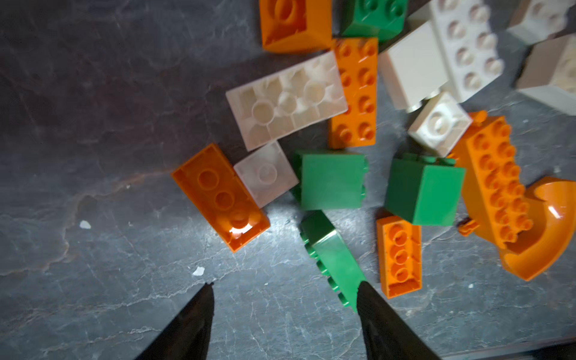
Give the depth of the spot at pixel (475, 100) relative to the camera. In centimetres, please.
15.8 cm
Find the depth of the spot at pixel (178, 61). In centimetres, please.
12.3 cm
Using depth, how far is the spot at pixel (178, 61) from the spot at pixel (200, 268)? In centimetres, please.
13.4 cm
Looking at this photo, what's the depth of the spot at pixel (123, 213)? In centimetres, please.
13.7 cm
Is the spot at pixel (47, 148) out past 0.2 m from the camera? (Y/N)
N
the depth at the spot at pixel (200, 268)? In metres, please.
0.153 m
